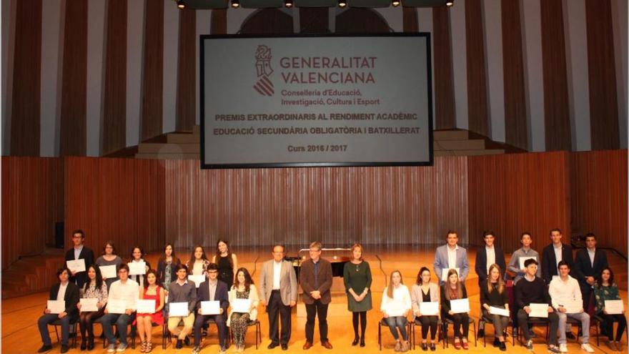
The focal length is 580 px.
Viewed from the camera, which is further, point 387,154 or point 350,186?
point 350,186

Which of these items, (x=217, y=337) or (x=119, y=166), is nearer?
(x=217, y=337)

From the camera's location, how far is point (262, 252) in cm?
1153

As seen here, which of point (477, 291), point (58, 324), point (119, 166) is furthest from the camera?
point (119, 166)

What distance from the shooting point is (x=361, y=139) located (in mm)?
10289

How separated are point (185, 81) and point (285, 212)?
3.71 m

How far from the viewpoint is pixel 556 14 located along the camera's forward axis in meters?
12.5

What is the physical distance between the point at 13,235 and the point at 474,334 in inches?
305

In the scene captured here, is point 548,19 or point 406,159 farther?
point 548,19

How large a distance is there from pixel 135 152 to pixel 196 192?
1.59 m

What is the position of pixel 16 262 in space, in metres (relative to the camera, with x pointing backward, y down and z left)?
(-9.91, 1.47, 5.10)

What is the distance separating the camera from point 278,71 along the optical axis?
10.2 m

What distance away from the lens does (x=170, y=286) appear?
21.1ft

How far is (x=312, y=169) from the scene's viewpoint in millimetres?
12938

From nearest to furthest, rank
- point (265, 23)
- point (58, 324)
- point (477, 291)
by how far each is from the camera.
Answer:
point (58, 324) < point (477, 291) < point (265, 23)

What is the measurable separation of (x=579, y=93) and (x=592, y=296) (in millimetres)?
7056

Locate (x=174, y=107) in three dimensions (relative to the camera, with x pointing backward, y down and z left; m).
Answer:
(-13.00, -1.56, 3.16)

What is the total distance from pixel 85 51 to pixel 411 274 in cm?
829

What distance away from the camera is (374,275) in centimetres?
920

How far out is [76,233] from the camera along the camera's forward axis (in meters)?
7.47

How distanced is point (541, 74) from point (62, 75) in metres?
10.3

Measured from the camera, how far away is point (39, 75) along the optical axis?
1204 cm

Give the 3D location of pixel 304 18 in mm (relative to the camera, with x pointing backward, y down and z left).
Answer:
(-14578, -4002, 261)
